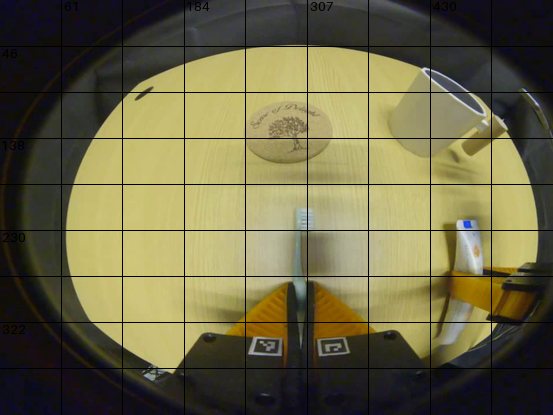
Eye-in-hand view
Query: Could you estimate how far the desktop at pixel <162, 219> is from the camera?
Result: 167 mm.
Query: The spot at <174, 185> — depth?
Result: 173 mm.
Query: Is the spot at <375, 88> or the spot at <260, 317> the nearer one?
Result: The spot at <260, 317>.
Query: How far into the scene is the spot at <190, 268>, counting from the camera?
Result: 151 mm.
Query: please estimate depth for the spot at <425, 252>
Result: 126 mm.
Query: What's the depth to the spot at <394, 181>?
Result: 145 mm.
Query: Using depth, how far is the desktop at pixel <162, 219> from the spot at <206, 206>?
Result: 58 mm.
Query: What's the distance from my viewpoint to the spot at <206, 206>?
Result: 162 mm.
